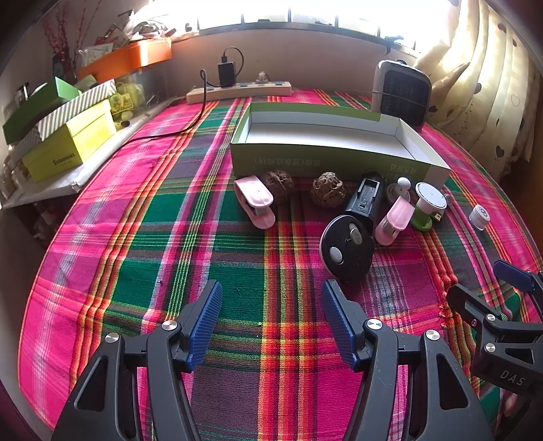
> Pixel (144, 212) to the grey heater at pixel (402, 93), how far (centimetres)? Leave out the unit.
43.5
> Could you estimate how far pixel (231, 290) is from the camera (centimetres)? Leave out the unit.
12.5
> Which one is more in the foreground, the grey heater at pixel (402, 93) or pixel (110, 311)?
pixel (110, 311)
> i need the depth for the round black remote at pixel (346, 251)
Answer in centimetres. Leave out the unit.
11.6
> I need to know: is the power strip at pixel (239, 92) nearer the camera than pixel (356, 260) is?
no
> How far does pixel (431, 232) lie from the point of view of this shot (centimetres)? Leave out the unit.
15.3
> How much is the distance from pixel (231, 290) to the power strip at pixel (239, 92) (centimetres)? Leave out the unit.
46.1
